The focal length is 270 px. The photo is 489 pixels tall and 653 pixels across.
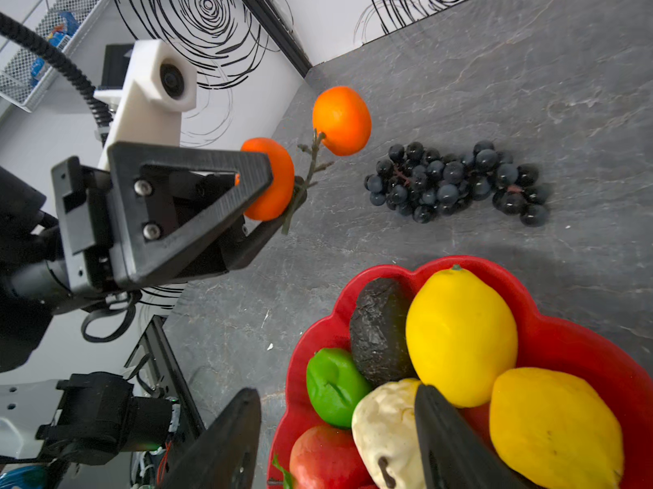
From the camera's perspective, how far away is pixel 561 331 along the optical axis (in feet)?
0.492

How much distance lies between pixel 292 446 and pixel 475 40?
501mm

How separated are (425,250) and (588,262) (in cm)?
12.6

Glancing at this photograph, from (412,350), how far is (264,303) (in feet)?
0.923

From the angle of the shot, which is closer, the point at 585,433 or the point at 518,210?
the point at 585,433

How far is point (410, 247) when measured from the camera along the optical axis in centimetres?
29.7

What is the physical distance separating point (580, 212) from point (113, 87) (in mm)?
339

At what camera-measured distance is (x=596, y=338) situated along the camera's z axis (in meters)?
0.138

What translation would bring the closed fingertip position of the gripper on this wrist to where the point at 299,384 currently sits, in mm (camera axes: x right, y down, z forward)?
(-29, 72, 162)

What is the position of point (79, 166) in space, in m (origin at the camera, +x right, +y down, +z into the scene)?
(-0.120, -0.036, 0.138)

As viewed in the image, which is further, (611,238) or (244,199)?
(611,238)

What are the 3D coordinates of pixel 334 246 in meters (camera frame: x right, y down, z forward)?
(0.011, 0.002, 0.376)

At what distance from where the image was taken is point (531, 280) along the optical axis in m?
0.210

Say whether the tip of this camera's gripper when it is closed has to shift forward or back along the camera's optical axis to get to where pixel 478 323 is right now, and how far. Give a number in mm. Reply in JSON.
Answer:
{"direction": "forward", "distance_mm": 64}

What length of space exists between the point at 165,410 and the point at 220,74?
26.12 inches

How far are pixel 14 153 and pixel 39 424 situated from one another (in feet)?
1.459

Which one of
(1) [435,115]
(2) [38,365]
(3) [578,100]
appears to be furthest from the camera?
(2) [38,365]

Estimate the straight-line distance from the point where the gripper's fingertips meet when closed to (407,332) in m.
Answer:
0.110

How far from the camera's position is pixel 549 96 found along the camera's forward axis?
264 millimetres

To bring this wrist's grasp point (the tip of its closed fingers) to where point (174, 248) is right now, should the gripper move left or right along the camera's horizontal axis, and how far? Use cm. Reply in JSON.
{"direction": "left", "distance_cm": 7.7}

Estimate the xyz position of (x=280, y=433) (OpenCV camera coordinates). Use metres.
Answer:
(-0.039, 0.154, 0.241)

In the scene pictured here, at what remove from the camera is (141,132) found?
0.175 m

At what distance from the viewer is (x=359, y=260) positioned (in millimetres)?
336

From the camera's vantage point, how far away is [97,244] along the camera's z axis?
0.133 meters

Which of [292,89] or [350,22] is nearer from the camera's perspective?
[350,22]

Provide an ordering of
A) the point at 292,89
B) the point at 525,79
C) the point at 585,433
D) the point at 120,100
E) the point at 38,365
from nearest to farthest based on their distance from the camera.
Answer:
the point at 585,433, the point at 120,100, the point at 525,79, the point at 38,365, the point at 292,89

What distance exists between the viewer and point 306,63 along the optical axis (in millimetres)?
770
